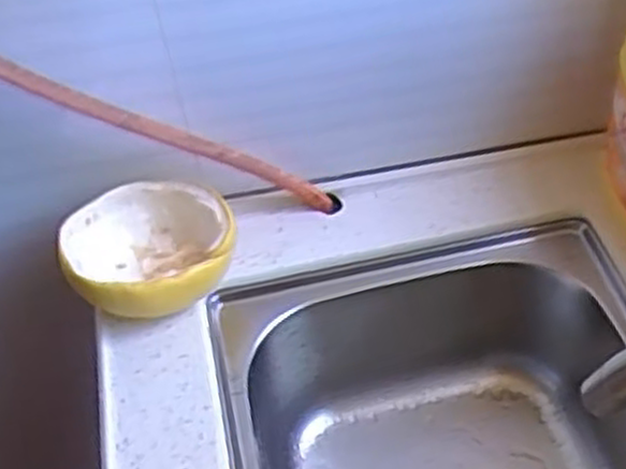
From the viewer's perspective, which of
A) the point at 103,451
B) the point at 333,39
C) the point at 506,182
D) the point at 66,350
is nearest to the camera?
the point at 103,451

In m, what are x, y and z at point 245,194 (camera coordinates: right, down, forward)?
(-0.066, -0.039, 0.839)

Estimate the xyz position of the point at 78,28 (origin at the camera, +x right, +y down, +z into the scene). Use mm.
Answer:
(-182, -161, 686)

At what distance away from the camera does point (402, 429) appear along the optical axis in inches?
34.36

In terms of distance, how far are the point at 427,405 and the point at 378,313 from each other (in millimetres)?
138

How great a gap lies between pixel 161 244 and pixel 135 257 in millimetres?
27

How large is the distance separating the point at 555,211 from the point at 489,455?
267 millimetres

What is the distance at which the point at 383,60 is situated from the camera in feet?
2.516

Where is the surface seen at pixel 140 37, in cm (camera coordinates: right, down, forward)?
(-13.9, -16.0, 70.4)

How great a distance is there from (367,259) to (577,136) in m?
0.256

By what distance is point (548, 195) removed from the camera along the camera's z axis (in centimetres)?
79.8

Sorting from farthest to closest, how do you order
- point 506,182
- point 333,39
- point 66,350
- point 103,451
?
point 66,350, point 506,182, point 333,39, point 103,451

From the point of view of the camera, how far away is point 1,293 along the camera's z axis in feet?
2.905

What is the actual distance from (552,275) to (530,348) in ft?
0.340

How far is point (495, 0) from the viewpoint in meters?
0.737

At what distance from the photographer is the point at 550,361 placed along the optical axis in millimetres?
830

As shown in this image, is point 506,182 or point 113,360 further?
point 506,182

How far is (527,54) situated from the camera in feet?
2.551

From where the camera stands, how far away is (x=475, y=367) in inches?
34.18

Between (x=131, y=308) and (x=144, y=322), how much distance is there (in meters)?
0.026

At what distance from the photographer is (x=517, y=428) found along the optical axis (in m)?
0.859

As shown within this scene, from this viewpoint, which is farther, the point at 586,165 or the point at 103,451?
the point at 586,165
